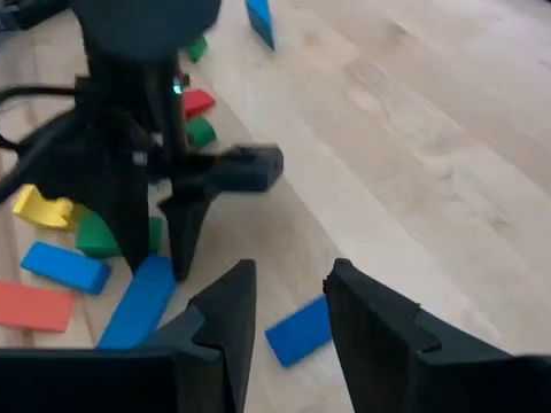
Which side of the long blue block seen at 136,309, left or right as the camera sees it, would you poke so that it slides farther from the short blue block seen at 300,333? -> Right.
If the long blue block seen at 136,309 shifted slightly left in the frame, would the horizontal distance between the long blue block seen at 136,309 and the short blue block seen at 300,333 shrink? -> No.
